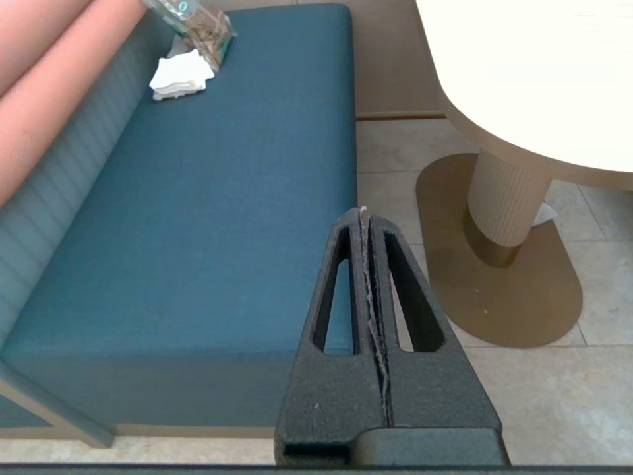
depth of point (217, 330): 0.586 m.
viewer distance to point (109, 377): 0.632 m.
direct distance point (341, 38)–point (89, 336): 0.948 m.
